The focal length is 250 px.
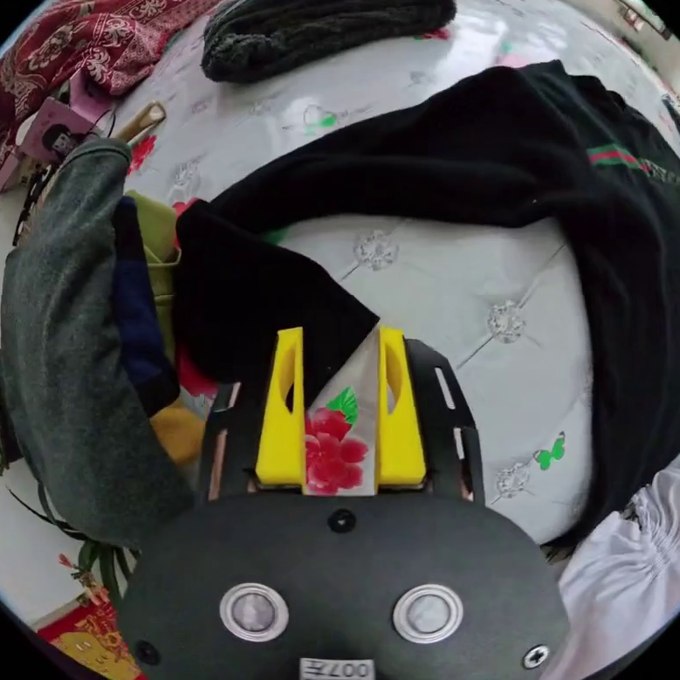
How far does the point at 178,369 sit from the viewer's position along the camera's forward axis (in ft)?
0.978

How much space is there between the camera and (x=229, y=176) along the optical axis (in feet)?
0.986

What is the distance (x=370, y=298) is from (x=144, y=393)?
25.0cm

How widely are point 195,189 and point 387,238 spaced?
1.037ft

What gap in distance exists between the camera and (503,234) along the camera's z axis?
24.5 cm

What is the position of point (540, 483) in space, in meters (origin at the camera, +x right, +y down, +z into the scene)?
(0.266, 0.196, 0.227)

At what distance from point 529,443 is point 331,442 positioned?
0.251 m

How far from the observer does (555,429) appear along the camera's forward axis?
0.753 feet

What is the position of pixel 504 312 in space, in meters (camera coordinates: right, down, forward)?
(0.193, -0.031, 0.246)

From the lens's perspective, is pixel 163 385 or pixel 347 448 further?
pixel 347 448

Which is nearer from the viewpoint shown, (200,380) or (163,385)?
(163,385)

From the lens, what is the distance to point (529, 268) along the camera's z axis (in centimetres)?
24.0

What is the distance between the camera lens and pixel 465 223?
252 mm

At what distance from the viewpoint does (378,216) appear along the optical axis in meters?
0.269

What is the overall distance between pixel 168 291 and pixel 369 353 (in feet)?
0.873

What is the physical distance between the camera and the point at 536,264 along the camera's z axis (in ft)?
0.781

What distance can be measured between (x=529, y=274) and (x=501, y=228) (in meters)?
0.068

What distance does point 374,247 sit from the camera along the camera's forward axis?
0.269 metres

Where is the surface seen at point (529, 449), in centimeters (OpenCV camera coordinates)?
(23.7, 14.2, 23.5)

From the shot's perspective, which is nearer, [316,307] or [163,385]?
[163,385]

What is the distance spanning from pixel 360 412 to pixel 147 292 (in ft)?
0.879
